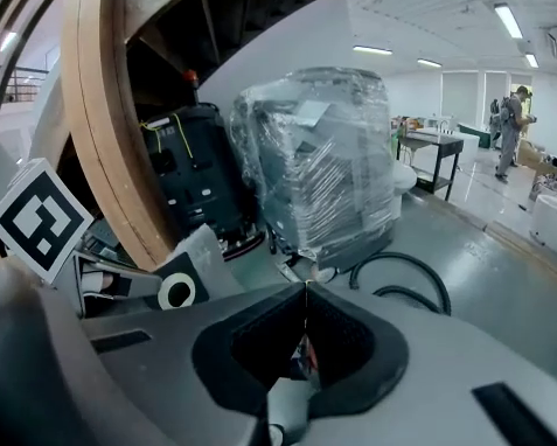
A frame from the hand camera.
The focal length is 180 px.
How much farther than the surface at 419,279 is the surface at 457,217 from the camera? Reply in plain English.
How much farther the surface at 457,217 is than the surface at 419,279 from the camera: 24.6 cm.
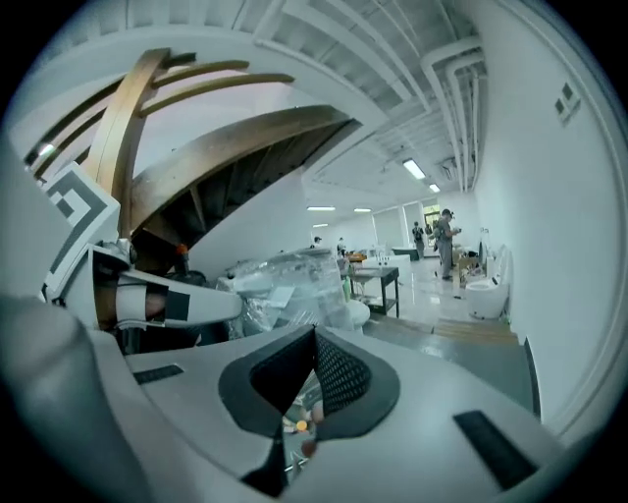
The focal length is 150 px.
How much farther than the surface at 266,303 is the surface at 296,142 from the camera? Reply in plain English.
How much farther the surface at 296,142 is than the surface at 266,303 from the camera: 50.6 cm.
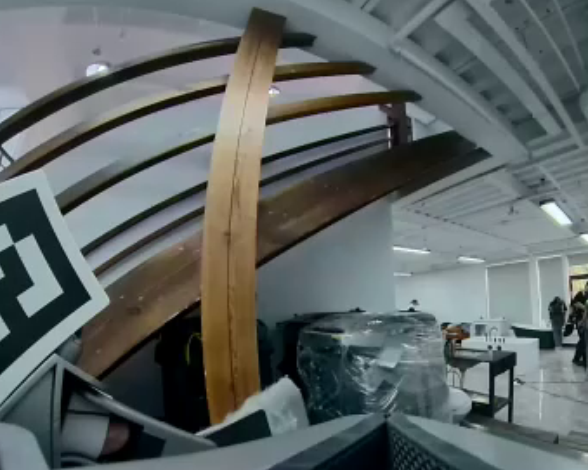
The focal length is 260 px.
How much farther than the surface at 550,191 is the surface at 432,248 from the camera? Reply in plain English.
How much farther the surface at 432,248 is than the surface at 550,191 from the camera: 173.7 cm.
